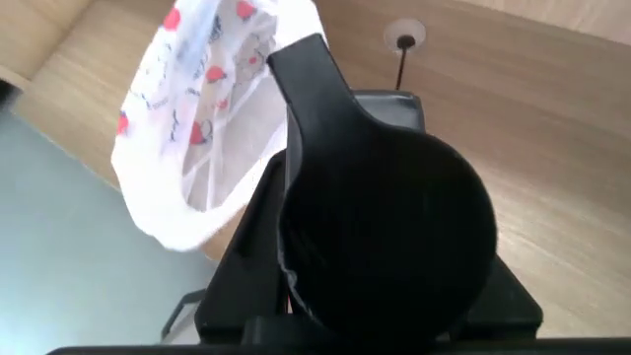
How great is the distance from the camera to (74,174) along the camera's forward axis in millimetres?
1368

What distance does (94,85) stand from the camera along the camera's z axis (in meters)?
0.54

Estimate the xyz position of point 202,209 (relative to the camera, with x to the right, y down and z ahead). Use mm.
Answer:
(-147, 46, 430)

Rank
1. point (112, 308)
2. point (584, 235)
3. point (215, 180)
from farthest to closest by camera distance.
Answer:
point (112, 308)
point (215, 180)
point (584, 235)

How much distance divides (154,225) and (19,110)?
445mm

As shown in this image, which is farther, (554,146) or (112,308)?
(112,308)

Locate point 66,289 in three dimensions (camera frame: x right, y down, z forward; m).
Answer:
(-0.940, 0.437, 1.226)

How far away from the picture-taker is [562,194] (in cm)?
34.2

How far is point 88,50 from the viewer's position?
57.2 cm

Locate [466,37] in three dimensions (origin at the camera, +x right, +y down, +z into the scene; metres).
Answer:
(0.202, -0.180, 0.421)

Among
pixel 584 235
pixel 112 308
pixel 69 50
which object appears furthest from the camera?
pixel 112 308

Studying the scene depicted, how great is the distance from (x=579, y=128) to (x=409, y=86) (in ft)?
0.64

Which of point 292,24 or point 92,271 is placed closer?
point 292,24

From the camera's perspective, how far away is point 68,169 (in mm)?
1380

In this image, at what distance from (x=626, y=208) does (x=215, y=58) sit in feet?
1.66

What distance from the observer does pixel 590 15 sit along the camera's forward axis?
343mm

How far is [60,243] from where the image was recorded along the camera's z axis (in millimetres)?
1301

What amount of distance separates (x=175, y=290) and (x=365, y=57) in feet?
3.49

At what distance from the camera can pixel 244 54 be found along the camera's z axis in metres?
0.47

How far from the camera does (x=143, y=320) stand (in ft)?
3.71

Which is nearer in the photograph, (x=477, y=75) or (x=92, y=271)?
(x=477, y=75)

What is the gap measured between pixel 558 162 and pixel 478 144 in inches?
3.27

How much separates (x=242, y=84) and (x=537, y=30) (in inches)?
15.54
